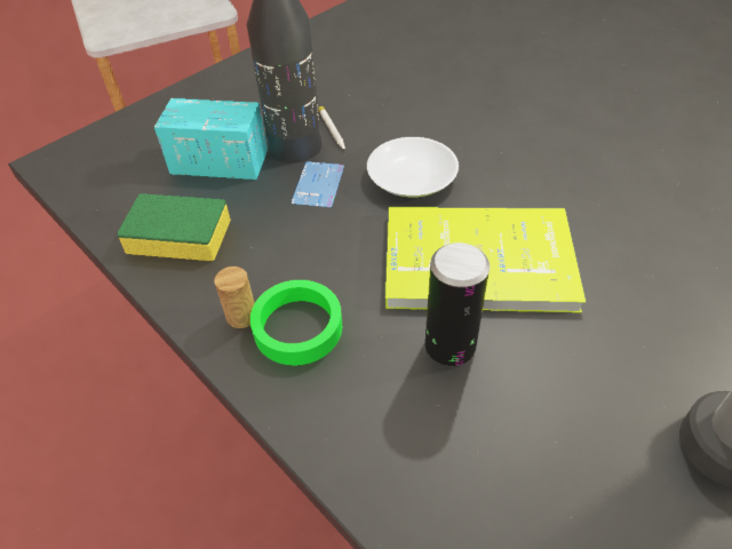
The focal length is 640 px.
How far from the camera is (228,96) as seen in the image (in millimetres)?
1000

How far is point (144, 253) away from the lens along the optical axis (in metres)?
0.771

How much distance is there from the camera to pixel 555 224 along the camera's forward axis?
0.762m

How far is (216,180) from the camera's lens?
2.842 feet

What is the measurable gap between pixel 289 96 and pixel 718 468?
61.2 centimetres

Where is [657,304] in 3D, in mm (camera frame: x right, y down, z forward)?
(316, 33, 703)

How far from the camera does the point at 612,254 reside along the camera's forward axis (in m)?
0.753

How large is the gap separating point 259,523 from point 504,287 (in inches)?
34.99

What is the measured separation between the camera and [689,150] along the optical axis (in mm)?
874

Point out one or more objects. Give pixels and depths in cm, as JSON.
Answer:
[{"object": "box", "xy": [212, 138], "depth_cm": 82.1}, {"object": "book", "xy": [511, 249], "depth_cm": 73.7}, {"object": "bowl", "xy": [412, 166], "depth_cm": 86.5}]

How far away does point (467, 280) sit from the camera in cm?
55.9

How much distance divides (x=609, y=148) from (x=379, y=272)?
386mm

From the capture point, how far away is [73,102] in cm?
239.6

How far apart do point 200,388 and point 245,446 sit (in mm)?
201

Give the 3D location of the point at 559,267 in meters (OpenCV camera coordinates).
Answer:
(0.216, -0.008, 0.718)

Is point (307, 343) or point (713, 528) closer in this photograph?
point (713, 528)

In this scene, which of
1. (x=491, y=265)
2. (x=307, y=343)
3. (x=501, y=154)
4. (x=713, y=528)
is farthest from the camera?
(x=501, y=154)

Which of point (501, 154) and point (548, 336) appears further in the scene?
point (501, 154)
